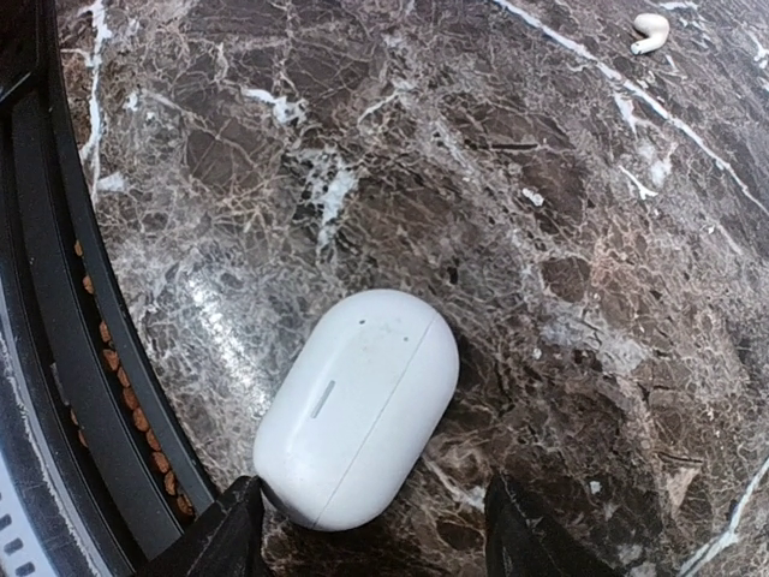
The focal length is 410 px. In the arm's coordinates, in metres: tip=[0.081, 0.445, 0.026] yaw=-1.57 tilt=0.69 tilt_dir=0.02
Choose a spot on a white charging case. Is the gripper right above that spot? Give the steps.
White charging case: pixel (351, 420)
Spot straight below the gripper: (374, 498)
Gap right in the image ≈ -0.005 m
Gap up in the image ≈ 0.021 m
Image right, in the arm's axes = (cos(yaw), sin(yaw)) = (cos(-1.57), sin(-1.57)) = (0.001, -1.000)
Image up, in the arm's axes = (-sin(yaw), cos(yaw)) = (1.000, 0.001)
Move = gap right * image right + gap up * image up = -0.005 * (0.001, -1.000) + 0.021 * (1.000, 0.001) = (0.021, 0.005) m
Goal = tip + move = (0.081, 0.445) + (0.021, 0.005) = (0.102, 0.450) m
Distance to move = sqrt(0.021^2 + 0.005^2) = 0.022 m
Lined up (within 0.02 m)? 0.022 >= 0.02, so no
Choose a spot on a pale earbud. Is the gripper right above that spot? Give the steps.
Pale earbud: pixel (653, 24)
Spot straight below the gripper: (374, 498)
Gap right in the image ≈ 0.134 m
Gap up in the image ≈ 0.182 m
Image right, in the arm's axes = (cos(yaw), sin(yaw)) = (cos(-1.57), sin(-1.57)) = (0.001, -1.000)
Image up, in the arm's axes = (-sin(yaw), cos(yaw)) = (1.000, 0.001)
Move = gap right * image right + gap up * image up = 0.134 * (0.001, -1.000) + 0.182 * (1.000, 0.001) = (0.182, -0.134) m
Goal = tip + move = (0.081, 0.445) + (0.182, -0.134) = (0.263, 0.311) m
Distance to move = sqrt(0.182^2 + (-0.134)^2) = 0.226 m
Lined up (within 0.02 m)? 0.226 >= 0.02, so no
